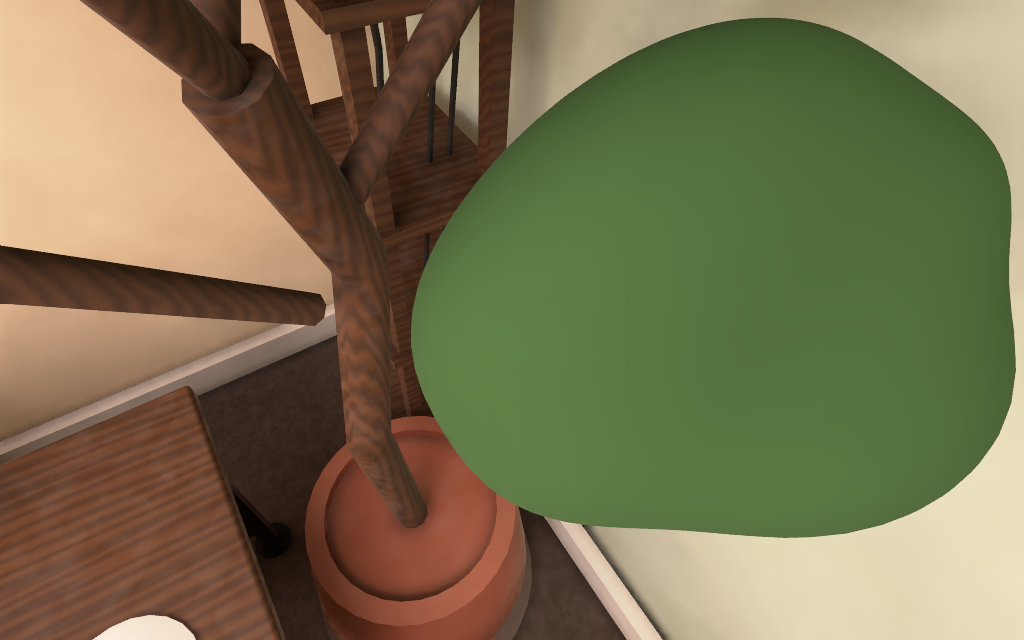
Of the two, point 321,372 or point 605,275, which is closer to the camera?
point 605,275

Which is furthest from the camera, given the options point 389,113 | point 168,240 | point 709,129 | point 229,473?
point 229,473

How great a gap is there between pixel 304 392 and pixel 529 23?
57.99 inches

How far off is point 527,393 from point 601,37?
672 millimetres

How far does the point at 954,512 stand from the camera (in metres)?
0.58

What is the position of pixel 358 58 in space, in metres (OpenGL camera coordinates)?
(-0.184, 0.314, -0.663)

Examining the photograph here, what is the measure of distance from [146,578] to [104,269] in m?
0.72

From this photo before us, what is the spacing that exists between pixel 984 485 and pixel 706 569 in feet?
2.11

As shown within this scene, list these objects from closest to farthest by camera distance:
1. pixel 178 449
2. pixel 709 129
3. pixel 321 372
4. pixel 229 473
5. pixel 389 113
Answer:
pixel 709 129, pixel 389 113, pixel 178 449, pixel 229 473, pixel 321 372

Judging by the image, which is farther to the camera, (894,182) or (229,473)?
(229,473)

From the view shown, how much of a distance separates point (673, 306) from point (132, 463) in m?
1.09

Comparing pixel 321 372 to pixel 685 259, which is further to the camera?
pixel 321 372

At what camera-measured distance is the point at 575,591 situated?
1574 mm

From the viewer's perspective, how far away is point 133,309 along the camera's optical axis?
0.39 meters

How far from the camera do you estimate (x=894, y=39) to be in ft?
1.49

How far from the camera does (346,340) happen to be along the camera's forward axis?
651mm

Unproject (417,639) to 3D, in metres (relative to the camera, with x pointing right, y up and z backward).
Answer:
(-0.192, -0.650, -1.122)

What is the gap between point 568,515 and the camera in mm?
247

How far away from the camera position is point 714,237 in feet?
0.61

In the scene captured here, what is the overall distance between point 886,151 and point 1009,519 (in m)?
0.55

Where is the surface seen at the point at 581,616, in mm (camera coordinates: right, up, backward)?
(193, -825, -1536)

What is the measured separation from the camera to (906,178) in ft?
0.68

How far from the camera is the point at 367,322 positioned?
0.63 meters
